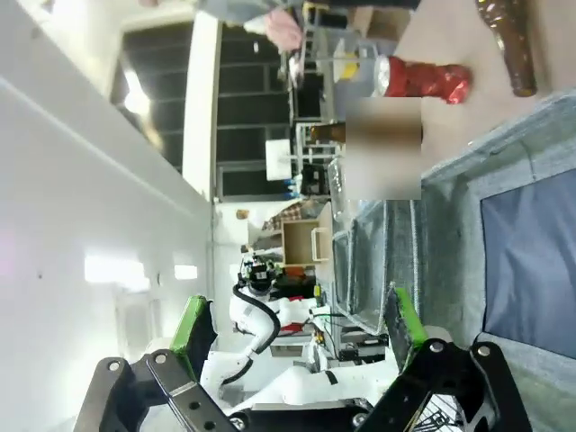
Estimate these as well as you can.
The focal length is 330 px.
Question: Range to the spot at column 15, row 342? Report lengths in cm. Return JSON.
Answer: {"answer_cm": 138}

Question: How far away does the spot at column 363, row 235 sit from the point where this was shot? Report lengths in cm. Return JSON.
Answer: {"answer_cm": 73}

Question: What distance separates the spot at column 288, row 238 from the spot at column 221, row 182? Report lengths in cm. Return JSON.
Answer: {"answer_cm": 333}

